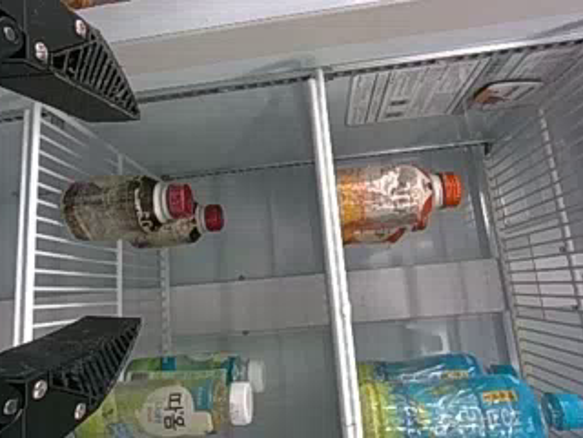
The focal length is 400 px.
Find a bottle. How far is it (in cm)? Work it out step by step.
Position in the image: (117, 207)
Endpoints: (62, 208), (192, 208)
Span in the image = 192 - 62 = 130 px
Physical span: about 13.0 cm
Distance = focal length * physical span / span in the image = 400 * 13.0 / 130 = 40.0 cm
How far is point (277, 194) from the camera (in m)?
0.711
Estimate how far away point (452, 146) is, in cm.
65.9
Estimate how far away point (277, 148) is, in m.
0.612
